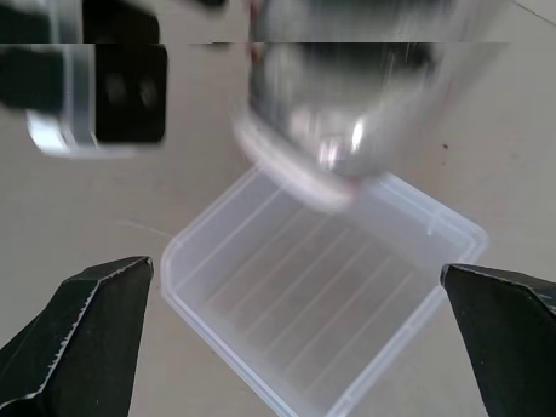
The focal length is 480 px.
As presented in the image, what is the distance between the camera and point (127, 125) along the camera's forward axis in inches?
6.32

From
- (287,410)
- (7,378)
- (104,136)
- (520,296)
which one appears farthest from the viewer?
(287,410)

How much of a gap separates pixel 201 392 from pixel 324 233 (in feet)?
0.33

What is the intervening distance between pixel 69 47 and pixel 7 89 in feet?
0.07

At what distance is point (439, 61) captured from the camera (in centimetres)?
11.8

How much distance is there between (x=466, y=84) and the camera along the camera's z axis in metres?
0.29

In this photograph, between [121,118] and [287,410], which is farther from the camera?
[287,410]

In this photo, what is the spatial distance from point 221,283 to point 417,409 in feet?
0.36

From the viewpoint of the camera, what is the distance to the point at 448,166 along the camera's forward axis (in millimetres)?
265

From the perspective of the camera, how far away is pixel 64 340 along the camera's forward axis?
0.06 metres

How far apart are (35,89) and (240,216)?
14.2 centimetres

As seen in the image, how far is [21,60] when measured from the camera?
133mm

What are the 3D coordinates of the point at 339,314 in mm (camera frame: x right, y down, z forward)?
(30, 51, 230)

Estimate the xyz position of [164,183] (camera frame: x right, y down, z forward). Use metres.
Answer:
(-0.067, -0.015, 0.280)

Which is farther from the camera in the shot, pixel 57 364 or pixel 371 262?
pixel 371 262

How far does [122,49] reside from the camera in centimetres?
15.0

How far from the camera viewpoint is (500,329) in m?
0.08

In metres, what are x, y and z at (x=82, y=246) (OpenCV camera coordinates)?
(-0.111, 0.022, 0.266)

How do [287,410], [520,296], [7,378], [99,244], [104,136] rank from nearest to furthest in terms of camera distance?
[7,378] < [520,296] < [104,136] < [287,410] < [99,244]

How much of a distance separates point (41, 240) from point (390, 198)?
0.652 ft

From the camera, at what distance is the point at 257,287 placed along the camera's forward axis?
24.3 centimetres

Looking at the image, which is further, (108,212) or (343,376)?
(108,212)
